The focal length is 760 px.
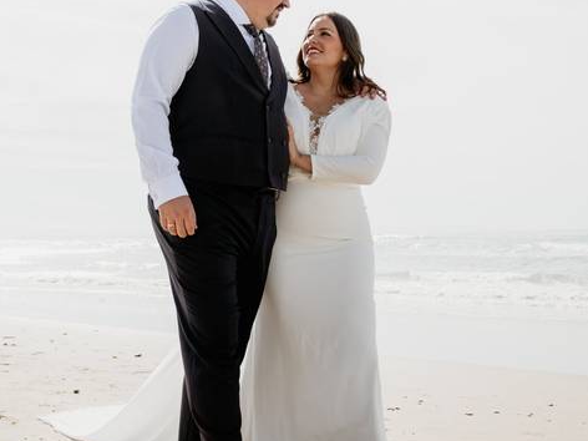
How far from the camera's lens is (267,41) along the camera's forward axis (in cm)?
301

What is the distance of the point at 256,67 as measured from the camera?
2.83 meters

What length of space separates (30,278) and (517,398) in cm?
1562

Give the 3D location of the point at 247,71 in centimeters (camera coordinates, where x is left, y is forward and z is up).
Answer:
(18, 280, 56)

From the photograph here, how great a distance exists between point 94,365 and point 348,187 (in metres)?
4.10

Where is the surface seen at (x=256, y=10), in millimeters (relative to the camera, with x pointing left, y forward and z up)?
(150, 2939, 823)

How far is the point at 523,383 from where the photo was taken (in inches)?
254

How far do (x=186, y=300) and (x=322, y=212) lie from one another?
2.35 ft

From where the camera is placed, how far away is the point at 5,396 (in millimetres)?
4991

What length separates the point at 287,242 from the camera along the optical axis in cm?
320

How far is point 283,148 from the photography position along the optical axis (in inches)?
117

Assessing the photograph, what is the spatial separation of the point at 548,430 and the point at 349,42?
9.06ft

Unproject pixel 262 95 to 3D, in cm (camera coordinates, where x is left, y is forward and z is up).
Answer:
(12, 284, 47)

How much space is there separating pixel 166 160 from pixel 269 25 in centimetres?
76

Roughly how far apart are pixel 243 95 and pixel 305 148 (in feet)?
1.73

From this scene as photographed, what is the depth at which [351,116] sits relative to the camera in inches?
129

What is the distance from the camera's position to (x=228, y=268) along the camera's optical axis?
2.85 meters

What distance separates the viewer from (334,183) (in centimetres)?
327
